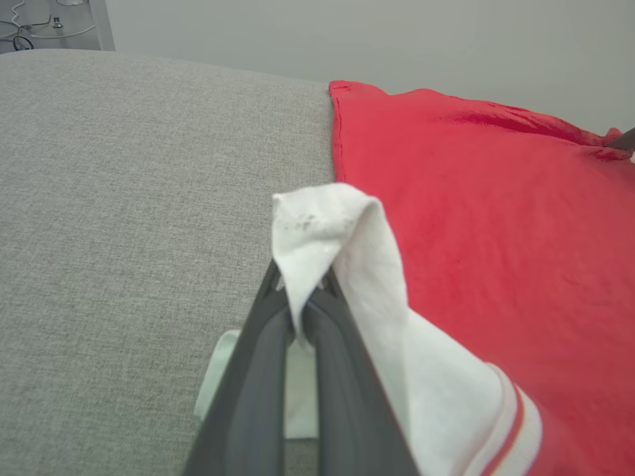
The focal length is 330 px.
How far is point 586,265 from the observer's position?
224mm

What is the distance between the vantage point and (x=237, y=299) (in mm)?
157

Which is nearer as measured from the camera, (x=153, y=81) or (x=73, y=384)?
(x=73, y=384)

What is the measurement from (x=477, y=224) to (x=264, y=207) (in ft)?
0.470

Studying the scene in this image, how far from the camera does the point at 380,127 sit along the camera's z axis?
281 millimetres

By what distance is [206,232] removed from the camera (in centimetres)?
17.7

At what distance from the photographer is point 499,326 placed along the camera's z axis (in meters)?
0.179

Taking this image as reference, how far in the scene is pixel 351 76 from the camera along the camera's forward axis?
57.3 centimetres

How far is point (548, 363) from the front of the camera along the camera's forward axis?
16.9 cm

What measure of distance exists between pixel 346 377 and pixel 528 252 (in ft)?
0.670

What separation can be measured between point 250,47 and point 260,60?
0.088 feet

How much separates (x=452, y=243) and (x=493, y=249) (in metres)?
0.028

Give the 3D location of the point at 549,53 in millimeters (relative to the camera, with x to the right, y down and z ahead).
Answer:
(383, -306, 543)

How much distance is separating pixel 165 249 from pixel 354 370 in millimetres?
135

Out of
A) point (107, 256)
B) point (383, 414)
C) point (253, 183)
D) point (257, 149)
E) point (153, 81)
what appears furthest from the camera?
point (153, 81)

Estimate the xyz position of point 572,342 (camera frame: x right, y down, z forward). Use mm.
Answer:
(135, 56, 181)

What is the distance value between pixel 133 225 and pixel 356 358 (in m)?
0.154

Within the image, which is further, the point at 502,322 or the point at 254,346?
the point at 502,322

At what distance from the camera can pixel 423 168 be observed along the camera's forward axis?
0.259m

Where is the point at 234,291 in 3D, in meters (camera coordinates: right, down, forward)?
(-0.042, 0.027, 0.160)

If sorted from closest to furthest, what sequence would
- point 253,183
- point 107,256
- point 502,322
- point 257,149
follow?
1. point 107,256
2. point 502,322
3. point 253,183
4. point 257,149

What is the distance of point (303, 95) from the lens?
31.5cm

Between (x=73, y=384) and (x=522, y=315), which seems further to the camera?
(x=522, y=315)
